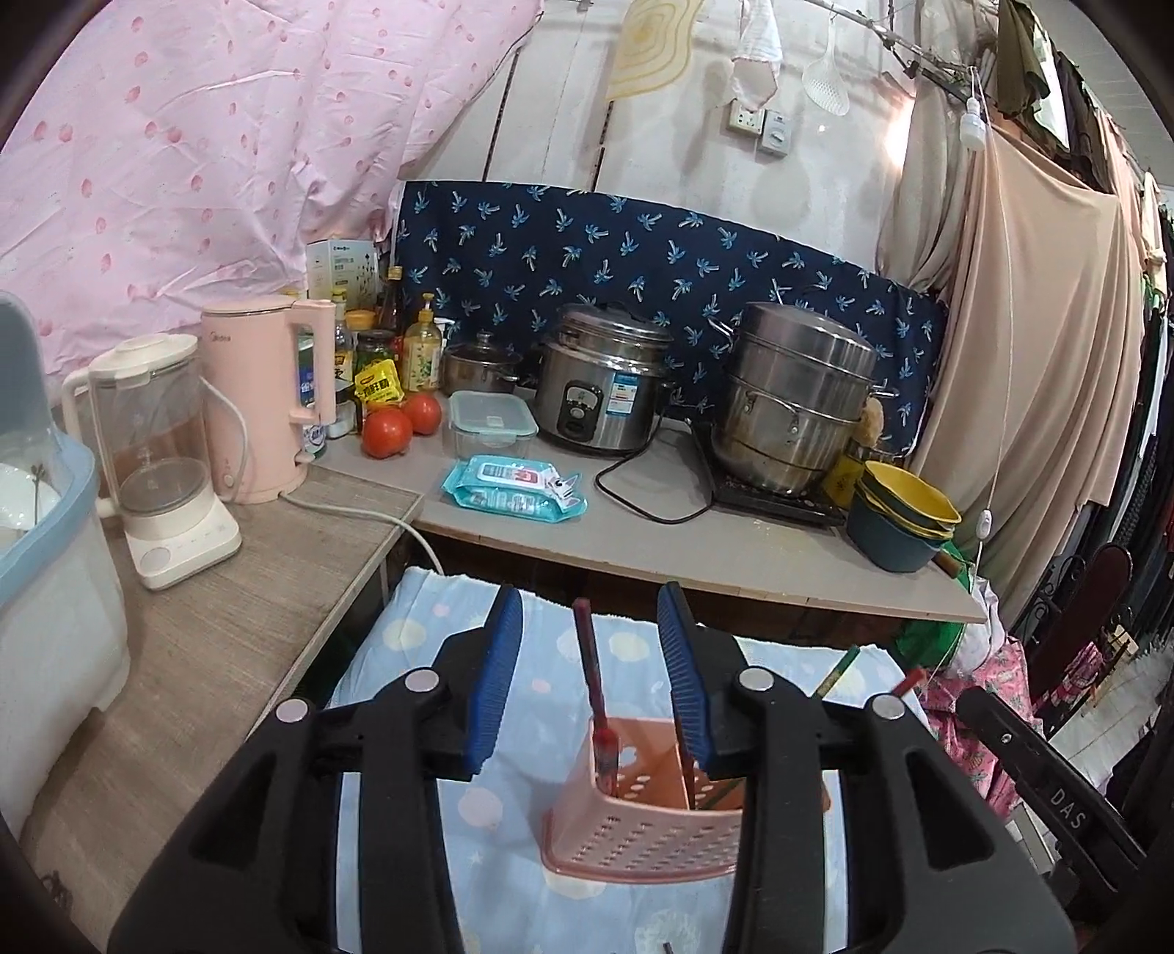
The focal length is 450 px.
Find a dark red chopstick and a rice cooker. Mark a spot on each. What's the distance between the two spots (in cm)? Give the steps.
Dark red chopstick: at (591, 682), depth ≈ 21.6 cm
Rice cooker: at (602, 382), depth ≈ 77.8 cm
Gap across the image ≈ 27.1 cm
Depth gap = 77.8 − 21.6 = 56.2 cm
Total distance = √(gap across the image² + depth gap²) = √(27.1² + 56.2²) = 62.4 cm
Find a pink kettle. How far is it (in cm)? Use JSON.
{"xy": [257, 404], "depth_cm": 41.1}
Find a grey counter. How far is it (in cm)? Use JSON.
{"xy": [660, 543], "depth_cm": 63.9}
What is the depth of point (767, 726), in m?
0.063
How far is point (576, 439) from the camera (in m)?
0.817
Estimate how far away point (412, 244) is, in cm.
96.1
